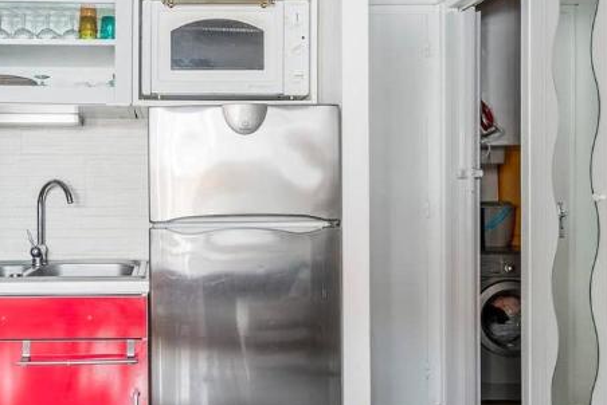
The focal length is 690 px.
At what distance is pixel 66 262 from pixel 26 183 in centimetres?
37

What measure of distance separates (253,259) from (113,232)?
3.19 feet

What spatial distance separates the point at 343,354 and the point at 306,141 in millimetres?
657

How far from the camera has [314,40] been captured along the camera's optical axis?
8.39ft

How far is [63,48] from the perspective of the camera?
2.55m

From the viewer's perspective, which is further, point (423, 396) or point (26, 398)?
point (423, 396)

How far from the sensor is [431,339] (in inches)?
153

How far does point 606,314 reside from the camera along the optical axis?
8.49 feet

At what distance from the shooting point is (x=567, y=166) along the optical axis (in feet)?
9.31

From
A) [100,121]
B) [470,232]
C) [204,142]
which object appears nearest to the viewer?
[204,142]

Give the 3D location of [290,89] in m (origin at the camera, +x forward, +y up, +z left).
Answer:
(2.54, 0.41, 0.06)

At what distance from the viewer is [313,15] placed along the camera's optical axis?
2.55m

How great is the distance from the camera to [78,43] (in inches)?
95.2

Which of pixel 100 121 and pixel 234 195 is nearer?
pixel 234 195

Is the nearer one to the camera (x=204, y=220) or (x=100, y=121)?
(x=204, y=220)

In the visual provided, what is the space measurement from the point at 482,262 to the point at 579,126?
1.63 metres

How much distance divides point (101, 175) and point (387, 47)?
1.78m

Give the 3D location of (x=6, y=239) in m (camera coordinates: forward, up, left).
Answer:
(2.70, -0.16, 1.23)

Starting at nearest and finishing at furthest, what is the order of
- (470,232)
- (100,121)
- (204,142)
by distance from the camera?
1. (204,142)
2. (100,121)
3. (470,232)

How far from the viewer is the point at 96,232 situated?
9.16 ft

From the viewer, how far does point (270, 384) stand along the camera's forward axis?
6.88 ft

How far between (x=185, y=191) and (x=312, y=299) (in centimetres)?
50

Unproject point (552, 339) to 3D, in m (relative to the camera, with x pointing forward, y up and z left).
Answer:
(2.88, -0.52, -0.91)
